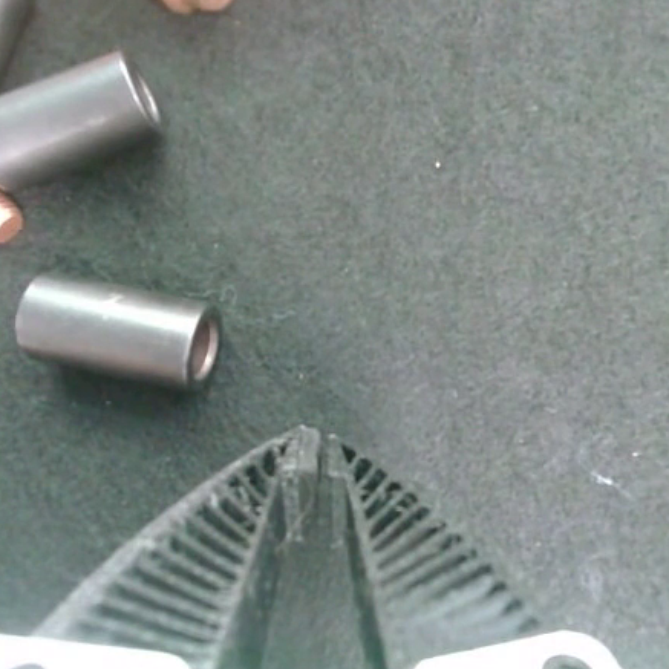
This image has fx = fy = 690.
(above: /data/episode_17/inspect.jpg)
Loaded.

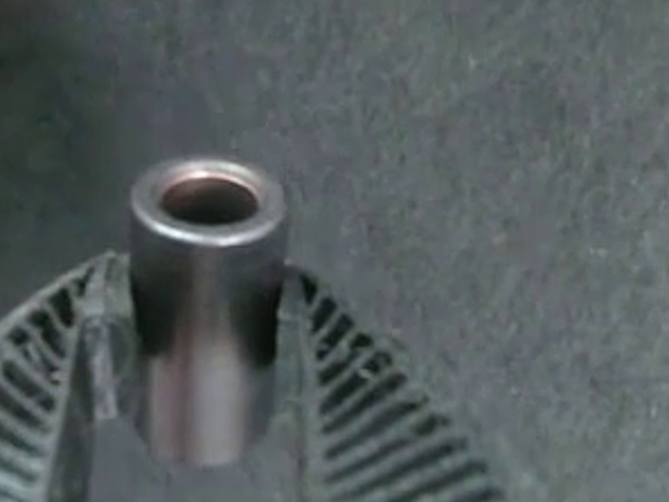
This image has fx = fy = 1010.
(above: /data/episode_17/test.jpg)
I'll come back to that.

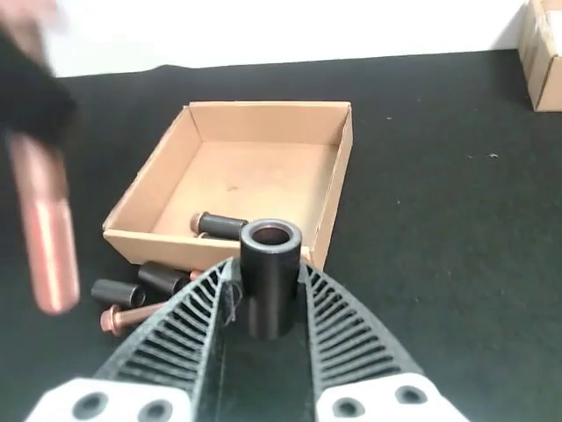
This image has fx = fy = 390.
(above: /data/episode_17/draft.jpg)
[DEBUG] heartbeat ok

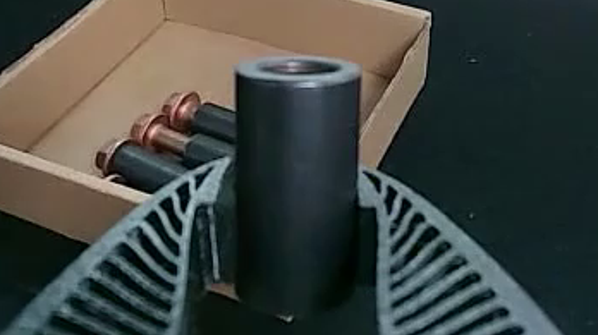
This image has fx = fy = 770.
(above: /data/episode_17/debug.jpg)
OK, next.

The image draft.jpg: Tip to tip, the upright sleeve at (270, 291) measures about 4.2 cm.
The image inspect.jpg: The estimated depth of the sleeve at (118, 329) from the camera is 13.4 cm.
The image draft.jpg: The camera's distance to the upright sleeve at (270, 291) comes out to 12.7 cm.
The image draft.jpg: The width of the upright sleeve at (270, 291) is 1.8 cm.
